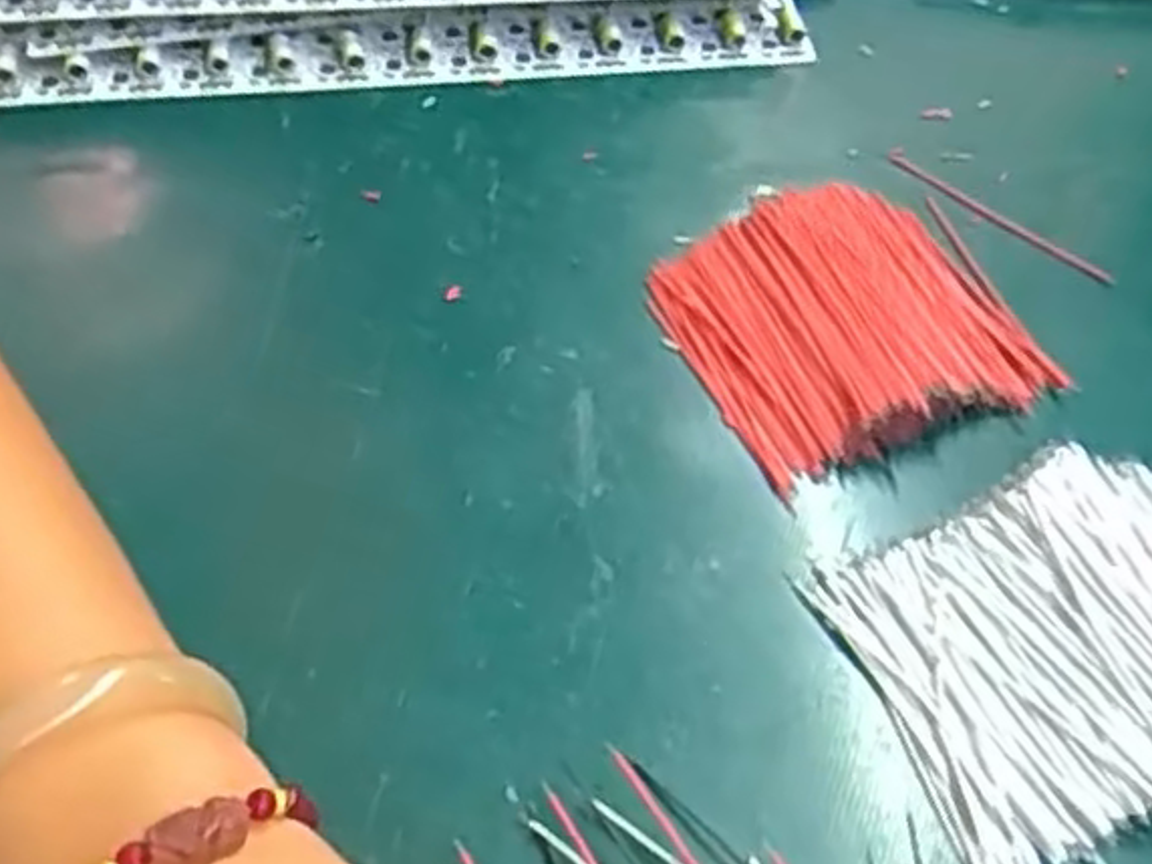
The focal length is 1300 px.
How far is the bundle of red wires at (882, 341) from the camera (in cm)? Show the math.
Opposite edges: (758, 200), (922, 436)
Physical span ~ 8.4 cm
Apparent span = sqrt((922 - 758)**2 + (436 - 200)**2) = 287 px
Distance from the camera = focal length * physical span / apparent span = 1300 * 8.4 / 287 = 38.0 cm
